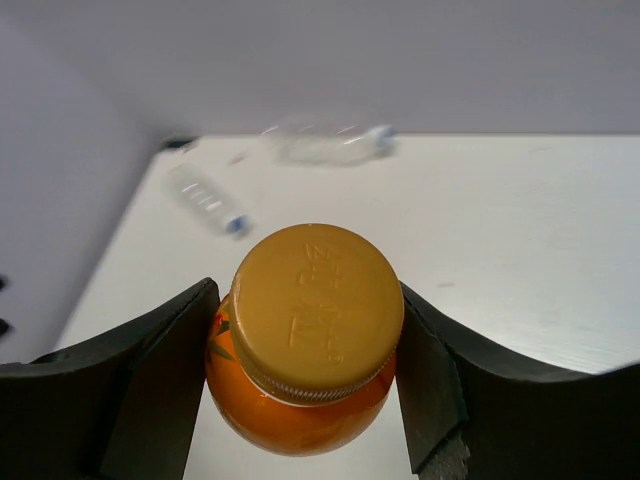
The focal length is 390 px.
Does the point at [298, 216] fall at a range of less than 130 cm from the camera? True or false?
true

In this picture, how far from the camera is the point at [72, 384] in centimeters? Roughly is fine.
6

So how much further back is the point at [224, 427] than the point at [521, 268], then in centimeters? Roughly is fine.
9

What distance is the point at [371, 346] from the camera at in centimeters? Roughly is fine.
9

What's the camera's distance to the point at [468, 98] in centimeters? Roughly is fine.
48

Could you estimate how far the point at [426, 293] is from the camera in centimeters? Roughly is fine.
48

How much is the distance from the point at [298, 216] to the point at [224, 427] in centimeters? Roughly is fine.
32

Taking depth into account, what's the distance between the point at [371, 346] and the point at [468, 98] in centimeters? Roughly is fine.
47

